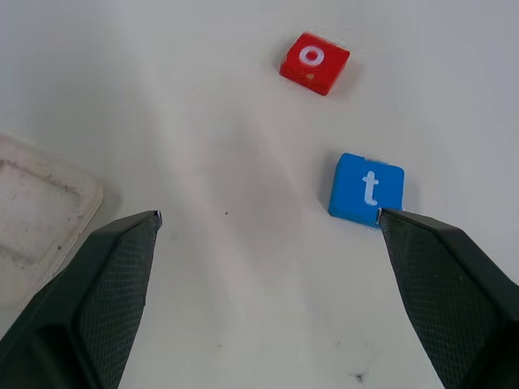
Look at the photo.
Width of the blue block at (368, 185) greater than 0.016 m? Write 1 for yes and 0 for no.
1
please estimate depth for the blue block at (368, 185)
150 mm
